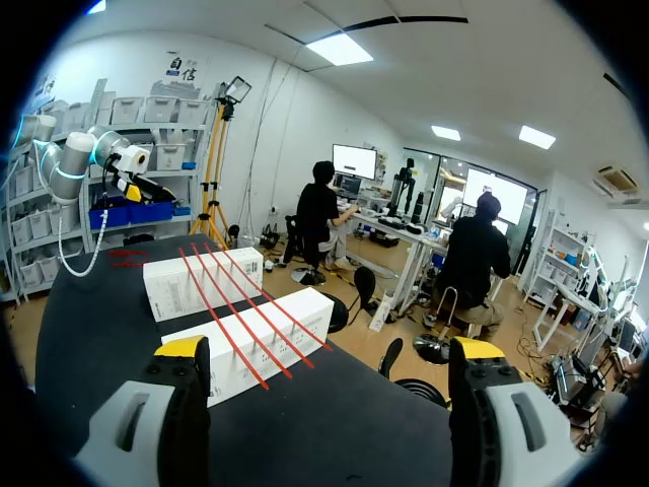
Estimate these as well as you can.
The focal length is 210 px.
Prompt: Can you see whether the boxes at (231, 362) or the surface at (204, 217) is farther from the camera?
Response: the surface at (204, 217)

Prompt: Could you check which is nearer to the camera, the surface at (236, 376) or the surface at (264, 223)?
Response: the surface at (236, 376)

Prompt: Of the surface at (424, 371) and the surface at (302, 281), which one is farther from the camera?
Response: the surface at (302, 281)

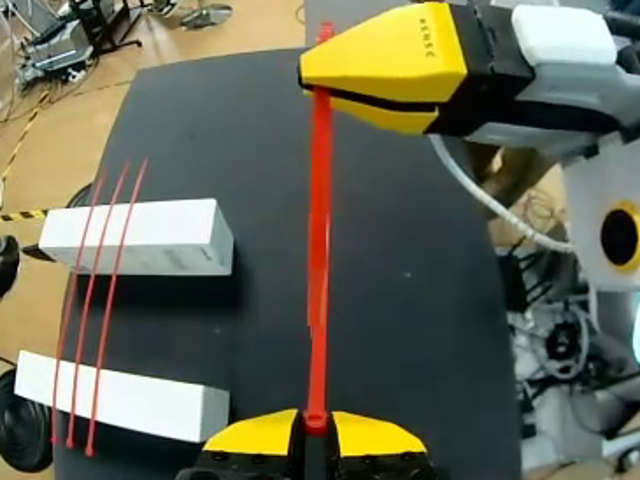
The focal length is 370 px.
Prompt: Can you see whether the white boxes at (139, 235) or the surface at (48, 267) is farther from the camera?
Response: the surface at (48, 267)

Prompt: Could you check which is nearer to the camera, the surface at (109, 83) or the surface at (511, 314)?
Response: the surface at (511, 314)

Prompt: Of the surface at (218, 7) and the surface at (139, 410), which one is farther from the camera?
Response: the surface at (218, 7)

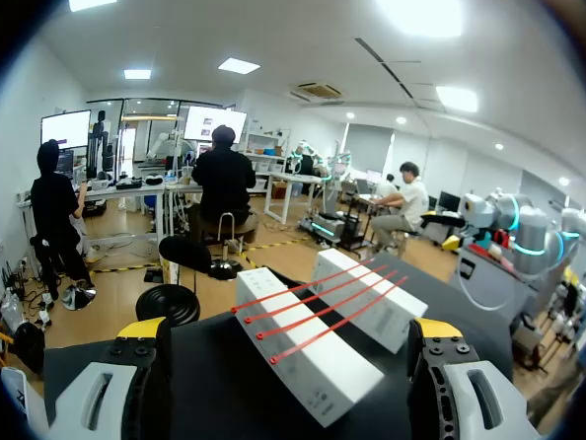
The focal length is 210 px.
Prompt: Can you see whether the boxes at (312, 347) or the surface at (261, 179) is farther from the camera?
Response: the surface at (261, 179)

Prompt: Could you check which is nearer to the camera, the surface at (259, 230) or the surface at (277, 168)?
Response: the surface at (259, 230)

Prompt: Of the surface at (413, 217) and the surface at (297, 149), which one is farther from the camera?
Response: the surface at (297, 149)

